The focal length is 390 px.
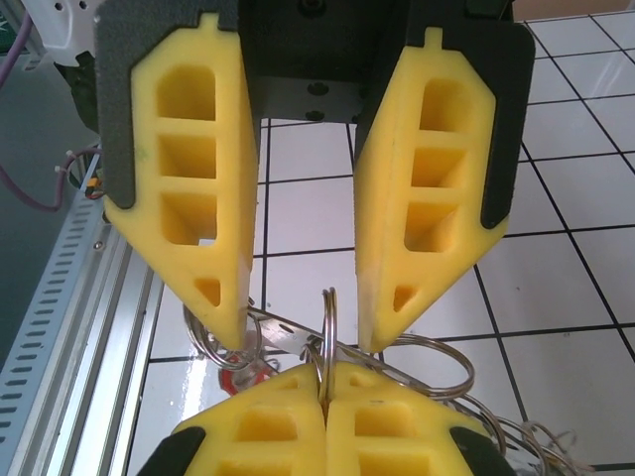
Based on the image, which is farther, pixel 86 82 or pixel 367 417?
pixel 86 82

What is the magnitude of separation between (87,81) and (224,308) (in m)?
0.359

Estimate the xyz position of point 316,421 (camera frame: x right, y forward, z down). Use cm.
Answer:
(0.0, 6.5, 3.0)

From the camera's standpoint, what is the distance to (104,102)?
71mm

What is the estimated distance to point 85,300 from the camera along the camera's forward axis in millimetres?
375

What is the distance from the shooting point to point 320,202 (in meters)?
0.425

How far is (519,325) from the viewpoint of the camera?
33.1 centimetres

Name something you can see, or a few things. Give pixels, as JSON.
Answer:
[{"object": "flat silvery key blade", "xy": [283, 332]}]

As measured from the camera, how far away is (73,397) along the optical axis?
32.3 centimetres

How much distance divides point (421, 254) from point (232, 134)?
0.044 meters

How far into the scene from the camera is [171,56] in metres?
0.071

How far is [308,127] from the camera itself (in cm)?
50.0

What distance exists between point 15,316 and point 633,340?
0.550m

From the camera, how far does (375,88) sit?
0.100 metres

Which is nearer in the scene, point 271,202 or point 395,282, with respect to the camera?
point 395,282

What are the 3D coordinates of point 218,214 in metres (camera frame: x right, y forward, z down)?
(-0.019, 0.076, -0.005)

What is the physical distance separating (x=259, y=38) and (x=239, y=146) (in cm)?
4.1

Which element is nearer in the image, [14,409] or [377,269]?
[377,269]
